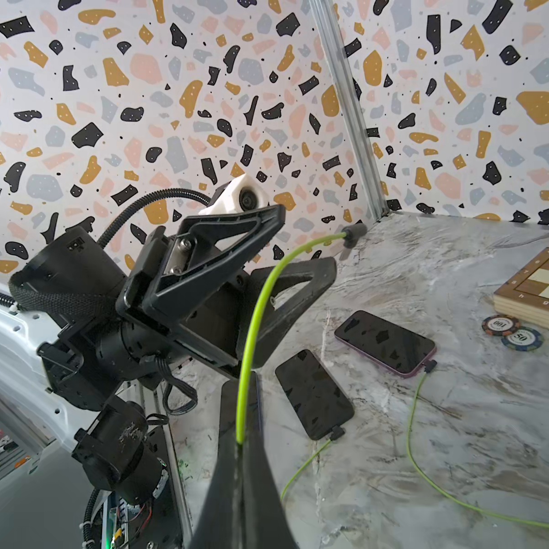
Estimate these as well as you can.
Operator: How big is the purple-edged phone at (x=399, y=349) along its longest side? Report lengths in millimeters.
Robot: It's about 144 mm long.
